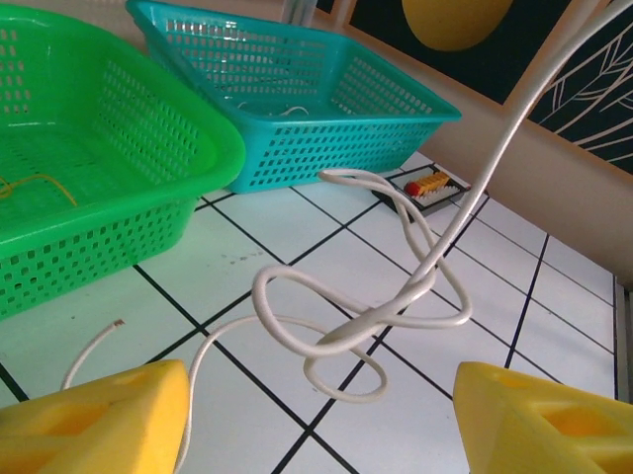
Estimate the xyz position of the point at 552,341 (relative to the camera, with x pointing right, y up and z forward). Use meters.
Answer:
(0.241, -0.103, 0.393)

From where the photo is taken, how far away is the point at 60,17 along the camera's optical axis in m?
0.34

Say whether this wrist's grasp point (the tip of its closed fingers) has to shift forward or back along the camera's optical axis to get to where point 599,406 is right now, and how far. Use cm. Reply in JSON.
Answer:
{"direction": "back", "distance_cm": 2.4}

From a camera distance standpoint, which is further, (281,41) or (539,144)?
(539,144)

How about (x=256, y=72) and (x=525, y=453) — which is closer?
(x=525, y=453)

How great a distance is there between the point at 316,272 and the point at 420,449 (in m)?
0.16

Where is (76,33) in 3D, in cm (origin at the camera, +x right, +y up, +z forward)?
(-20.9, 18.1, 33.9)

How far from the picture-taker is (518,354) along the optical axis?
0.36 meters

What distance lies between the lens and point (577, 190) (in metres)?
0.59

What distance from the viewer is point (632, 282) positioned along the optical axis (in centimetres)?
58.4

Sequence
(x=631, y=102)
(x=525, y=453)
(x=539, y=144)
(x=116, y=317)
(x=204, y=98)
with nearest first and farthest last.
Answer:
1. (x=525, y=453)
2. (x=116, y=317)
3. (x=204, y=98)
4. (x=631, y=102)
5. (x=539, y=144)

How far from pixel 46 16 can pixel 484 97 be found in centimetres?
58.1

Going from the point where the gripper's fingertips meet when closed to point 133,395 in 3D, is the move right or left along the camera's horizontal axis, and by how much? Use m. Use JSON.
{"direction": "left", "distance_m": 0.036}

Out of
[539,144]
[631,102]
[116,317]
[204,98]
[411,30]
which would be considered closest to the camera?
[116,317]

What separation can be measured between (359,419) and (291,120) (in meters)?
0.23

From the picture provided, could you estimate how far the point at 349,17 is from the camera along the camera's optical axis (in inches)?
27.48

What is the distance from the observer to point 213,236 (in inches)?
13.51

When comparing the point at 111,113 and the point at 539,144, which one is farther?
the point at 539,144

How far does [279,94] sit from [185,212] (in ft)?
1.24

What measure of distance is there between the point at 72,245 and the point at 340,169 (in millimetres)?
265

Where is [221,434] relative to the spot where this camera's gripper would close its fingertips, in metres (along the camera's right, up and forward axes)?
(-0.056, -0.079, 0.132)

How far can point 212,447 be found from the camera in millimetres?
219

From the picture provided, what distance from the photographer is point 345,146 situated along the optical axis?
1.385 ft

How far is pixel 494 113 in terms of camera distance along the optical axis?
2.045ft

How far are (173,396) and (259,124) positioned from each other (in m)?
0.25

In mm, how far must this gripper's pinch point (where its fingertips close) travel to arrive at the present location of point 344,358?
209

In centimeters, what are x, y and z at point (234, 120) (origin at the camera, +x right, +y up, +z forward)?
(-6.2, 9.2, 30.2)
